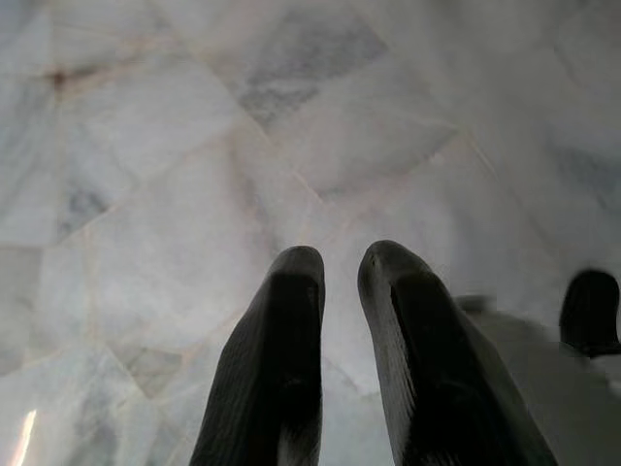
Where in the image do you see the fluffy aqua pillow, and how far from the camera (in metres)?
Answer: Can't see any fluffy aqua pillow.
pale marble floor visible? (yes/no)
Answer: Yes.
